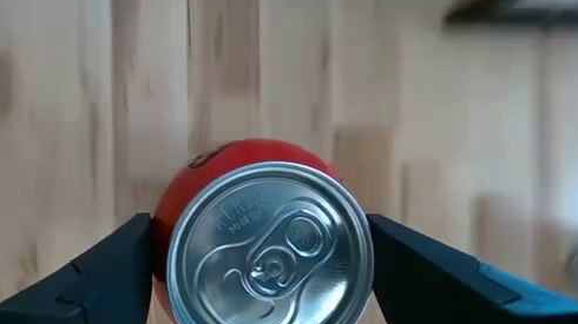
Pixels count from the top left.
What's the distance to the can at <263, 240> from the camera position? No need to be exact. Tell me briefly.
Roughly 92 millimeters.

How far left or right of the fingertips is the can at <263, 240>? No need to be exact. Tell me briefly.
3 millimeters to the left, roughly.

